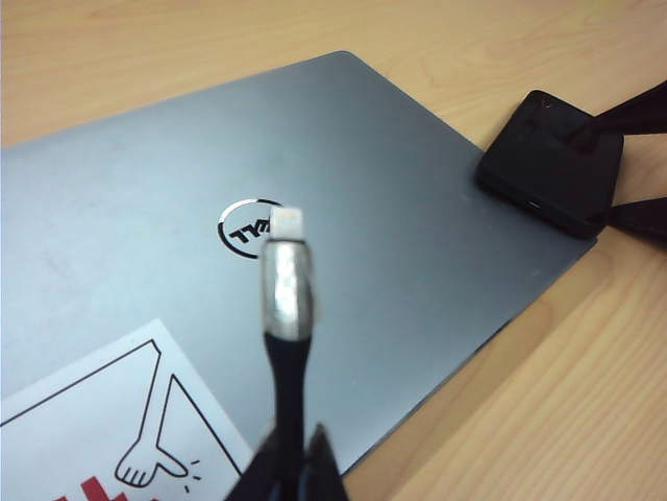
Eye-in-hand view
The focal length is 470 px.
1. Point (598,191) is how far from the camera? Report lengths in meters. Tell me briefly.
From the viewpoint of this photo, point (598,191) is 0.292 m away.
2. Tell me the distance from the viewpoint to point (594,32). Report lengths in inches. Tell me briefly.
The distance from the camera to point (594,32) is 20.4 in.
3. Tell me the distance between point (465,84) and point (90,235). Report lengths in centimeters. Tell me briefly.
As the crow flies, point (465,84) to point (90,235) is 31.7 cm.
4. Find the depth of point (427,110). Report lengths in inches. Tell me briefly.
The estimated depth of point (427,110) from the camera is 14.5 in.
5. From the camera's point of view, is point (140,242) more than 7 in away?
Yep.
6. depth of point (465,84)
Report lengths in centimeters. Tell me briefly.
From the lens, point (465,84) is about 40.3 cm away.
